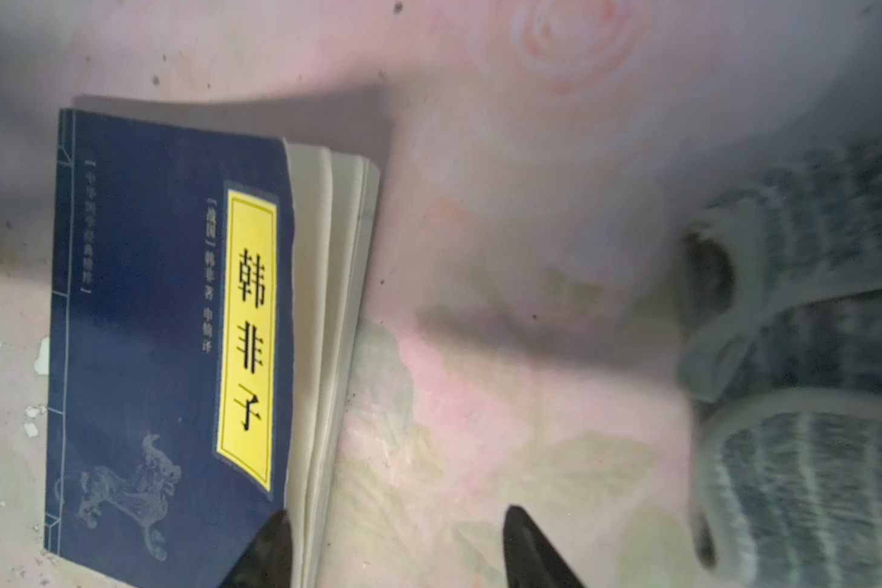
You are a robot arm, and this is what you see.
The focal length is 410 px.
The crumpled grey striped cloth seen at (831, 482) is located 130 mm from the end effector's fingertips.
